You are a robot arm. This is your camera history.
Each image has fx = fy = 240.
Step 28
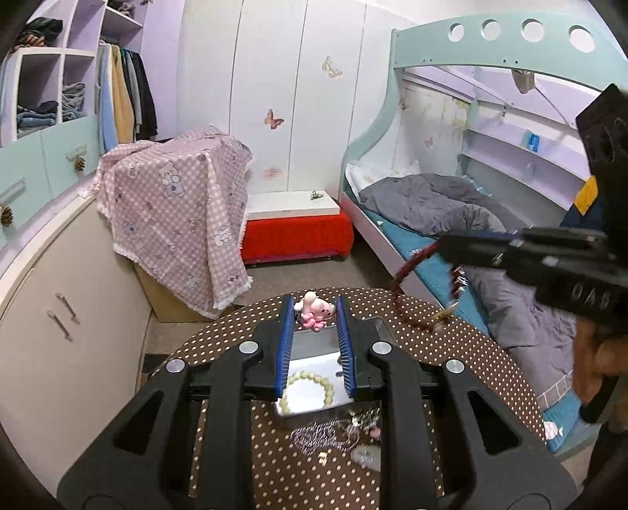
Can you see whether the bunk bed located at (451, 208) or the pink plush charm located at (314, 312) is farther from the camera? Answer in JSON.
{"answer": "bunk bed"}
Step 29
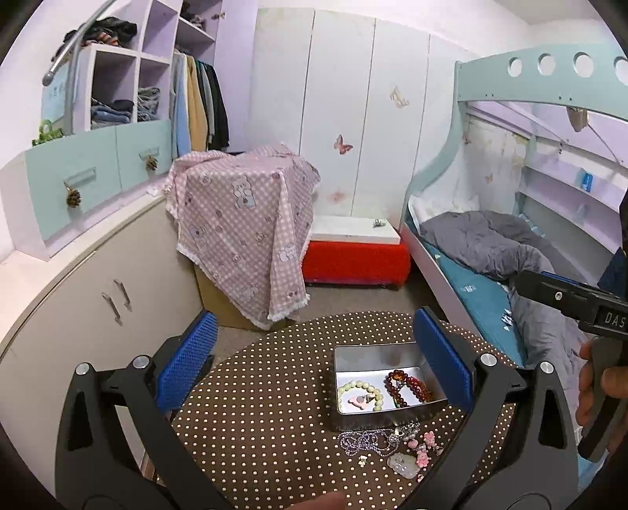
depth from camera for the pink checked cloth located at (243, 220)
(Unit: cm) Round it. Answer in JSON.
{"answer_cm": 90}
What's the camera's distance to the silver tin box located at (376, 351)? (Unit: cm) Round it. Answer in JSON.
{"answer_cm": 28}
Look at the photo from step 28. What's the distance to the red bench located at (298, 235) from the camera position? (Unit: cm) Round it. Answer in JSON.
{"answer_cm": 143}
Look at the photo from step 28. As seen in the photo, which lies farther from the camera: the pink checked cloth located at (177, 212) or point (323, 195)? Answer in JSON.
{"answer": "point (323, 195)"}
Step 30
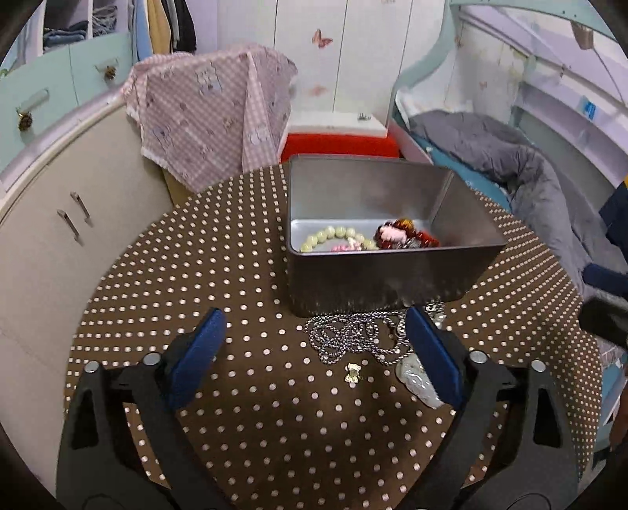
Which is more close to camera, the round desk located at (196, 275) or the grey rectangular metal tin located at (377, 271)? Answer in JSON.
{"answer": "grey rectangular metal tin"}
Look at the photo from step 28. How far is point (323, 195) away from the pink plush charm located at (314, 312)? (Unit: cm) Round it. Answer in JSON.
{"answer_cm": 152}
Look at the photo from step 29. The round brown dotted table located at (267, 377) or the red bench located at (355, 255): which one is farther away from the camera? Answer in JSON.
{"answer": "red bench"}
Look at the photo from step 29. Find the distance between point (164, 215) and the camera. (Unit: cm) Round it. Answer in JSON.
{"answer_cm": 79}
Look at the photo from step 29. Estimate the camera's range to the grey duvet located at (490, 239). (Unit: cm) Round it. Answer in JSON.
{"answer_cm": 112}
